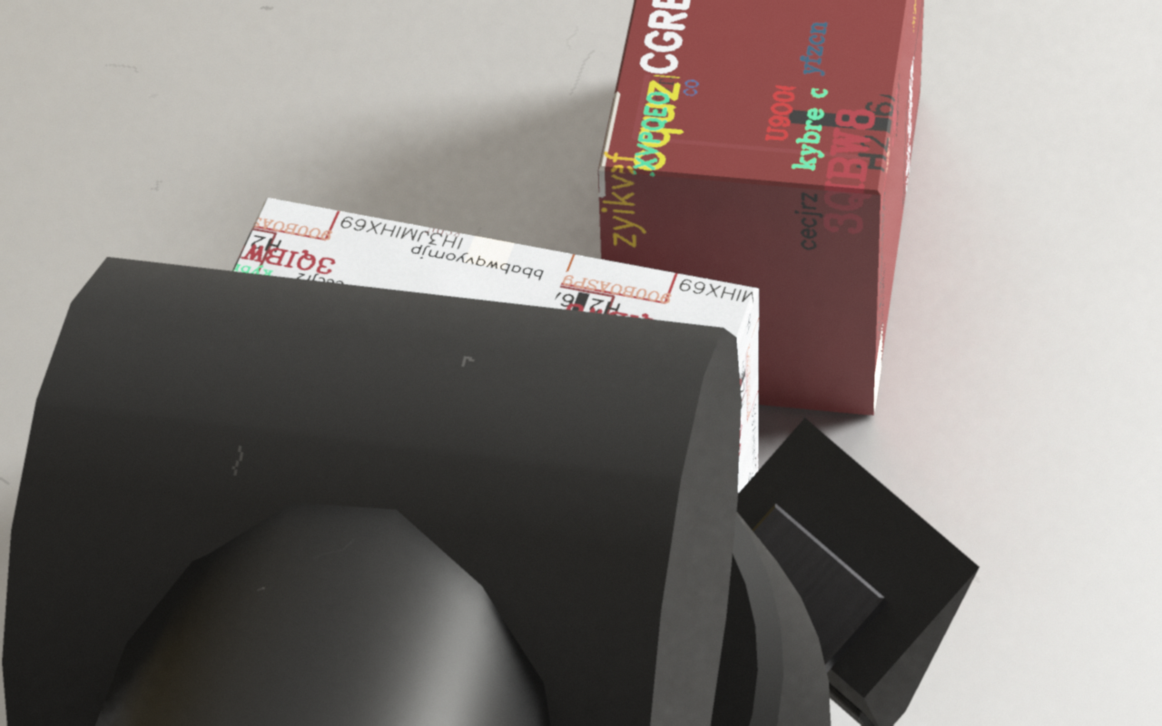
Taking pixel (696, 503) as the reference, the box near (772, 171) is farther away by 51.3 centimetres.
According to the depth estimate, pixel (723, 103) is 103.2 centimetres from the camera.
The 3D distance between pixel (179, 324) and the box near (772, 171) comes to 52.2 centimetres.
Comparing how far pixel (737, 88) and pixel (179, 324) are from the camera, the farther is pixel (737, 88).
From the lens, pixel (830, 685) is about 75.4 centimetres away.
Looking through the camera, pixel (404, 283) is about 99.7 centimetres away.
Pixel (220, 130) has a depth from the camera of 114.2 centimetres.
